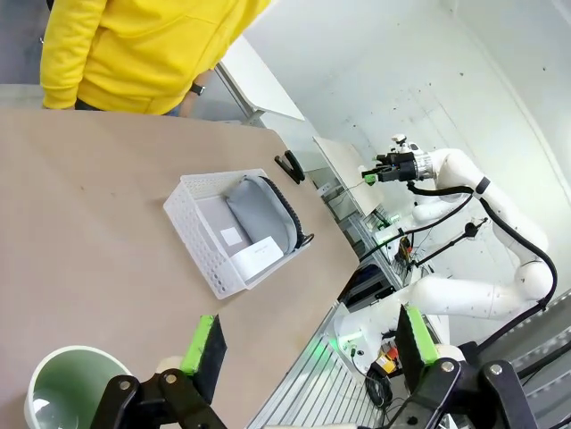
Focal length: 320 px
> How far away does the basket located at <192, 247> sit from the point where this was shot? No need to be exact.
0.53 m
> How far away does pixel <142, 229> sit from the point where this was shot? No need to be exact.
0.48 m
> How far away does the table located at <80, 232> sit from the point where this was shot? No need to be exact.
0.38 m
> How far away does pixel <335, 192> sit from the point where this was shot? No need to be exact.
2.28 m
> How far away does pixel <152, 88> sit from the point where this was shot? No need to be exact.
0.62 m
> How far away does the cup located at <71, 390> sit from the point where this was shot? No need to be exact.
0.23 m
